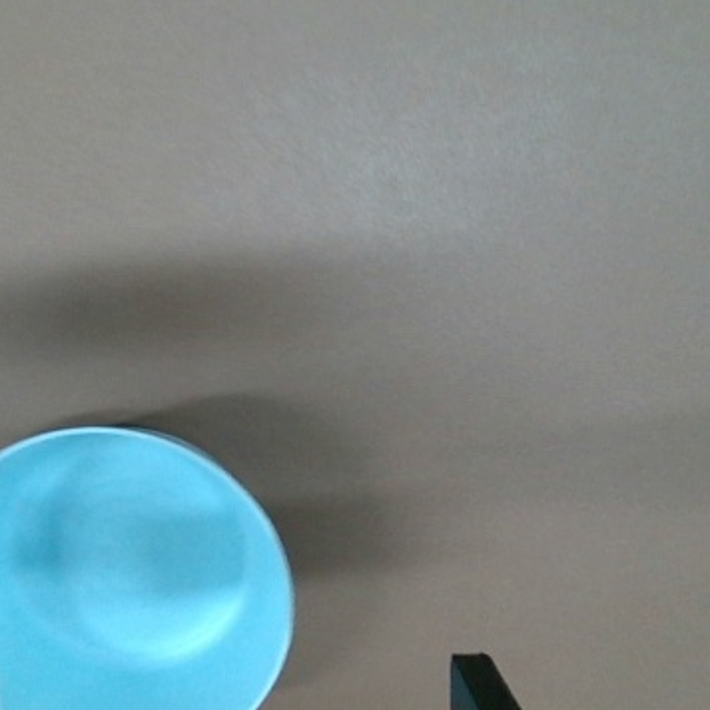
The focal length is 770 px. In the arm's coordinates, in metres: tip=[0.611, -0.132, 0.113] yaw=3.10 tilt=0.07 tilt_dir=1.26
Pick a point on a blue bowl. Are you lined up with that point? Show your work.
Blue bowl: pixel (106, 603)
Spot straight below the gripper: (251, 485)
Gap right in the picture ≈ -0.057 m
Gap up in the picture ≈ -0.046 m
Picture right, in the arm's axes = (cos(yaw), sin(yaw)) = (cos(3.10), sin(3.10)) = (-0.999, 0.042)
Picture up, in the arm's axes = (-sin(yaw), cos(yaw)) = (-0.042, -0.999)
Move = gap right · picture right + gap up · picture up = -0.057 · (-0.999, 0.042) + (-0.046) · (-0.042, -0.999) = (0.059, 0.044) m
Target = tip + move = (0.611, -0.132) + (0.059, 0.044) = (0.670, -0.088) m
Length of the move = √(0.059² + 0.044²) = 0.074 m
Lined up (within 0.02 m)? 0.074 ≥ 0.02, so no
